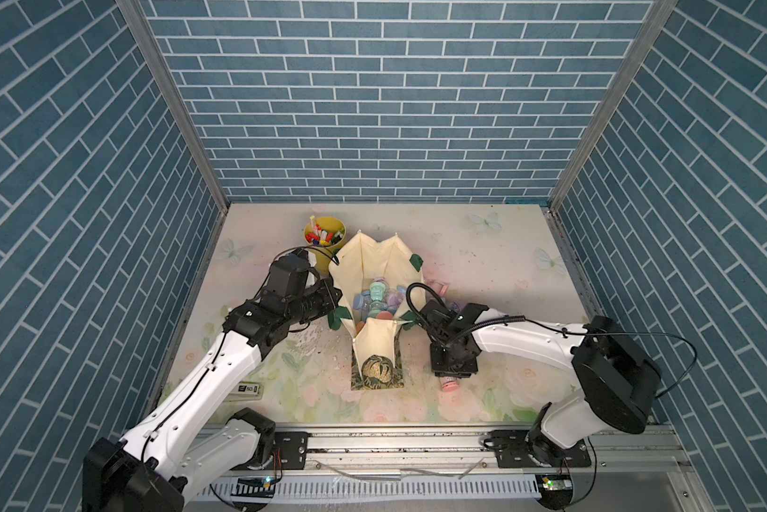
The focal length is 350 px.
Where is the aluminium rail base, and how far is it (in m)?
(577, 468), 0.732 m
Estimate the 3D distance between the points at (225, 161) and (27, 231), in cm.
61.8
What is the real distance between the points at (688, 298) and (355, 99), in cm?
91.2
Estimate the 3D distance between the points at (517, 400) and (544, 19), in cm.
90.3
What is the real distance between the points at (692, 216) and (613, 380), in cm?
50.6
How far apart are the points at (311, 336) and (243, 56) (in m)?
0.743
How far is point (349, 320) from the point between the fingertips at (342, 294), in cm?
6.8
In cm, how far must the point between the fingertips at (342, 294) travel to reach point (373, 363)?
18.9
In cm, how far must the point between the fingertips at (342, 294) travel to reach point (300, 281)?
20.0
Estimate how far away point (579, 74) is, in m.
0.922
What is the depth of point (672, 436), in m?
0.784
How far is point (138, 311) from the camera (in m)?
0.825
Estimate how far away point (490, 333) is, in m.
0.585
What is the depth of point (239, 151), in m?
1.101
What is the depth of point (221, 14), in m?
0.810
